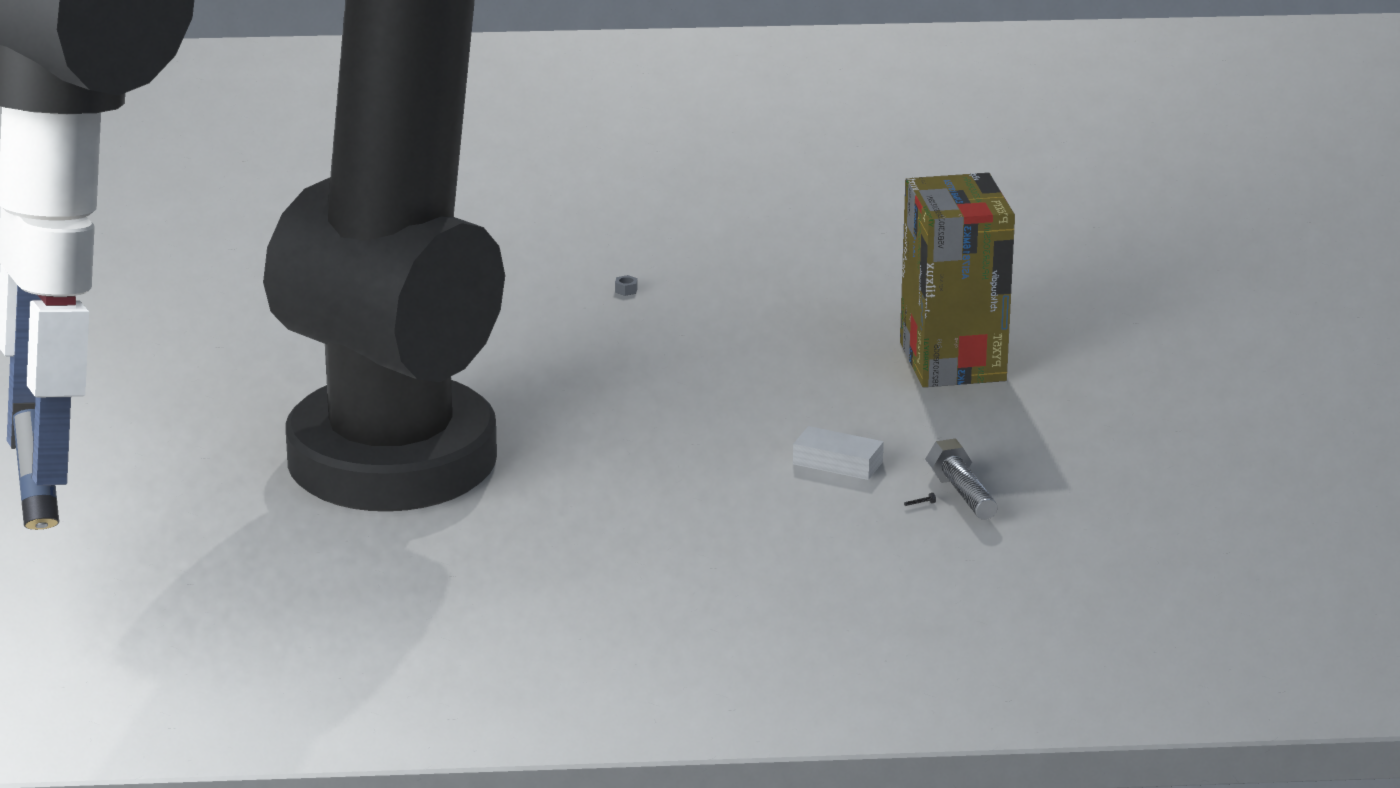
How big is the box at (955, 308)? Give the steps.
Real size: about 14.8 cm
Edge pixels: (953, 384), (960, 174)
Apparent size = sqrt((960 - 953)^2 + (384 - 174)^2) = 210 px
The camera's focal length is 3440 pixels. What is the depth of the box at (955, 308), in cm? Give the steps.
Depth = focal length * real size / apparent size = 3440 * 14.8 / 210 = 242.4 cm
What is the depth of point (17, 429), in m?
2.061
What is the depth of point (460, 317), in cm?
225.1
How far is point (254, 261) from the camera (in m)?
2.615
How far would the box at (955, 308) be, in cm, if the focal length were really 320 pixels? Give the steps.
Depth = focal length * real size / apparent size = 320 * 14.8 / 210 = 22.6 cm
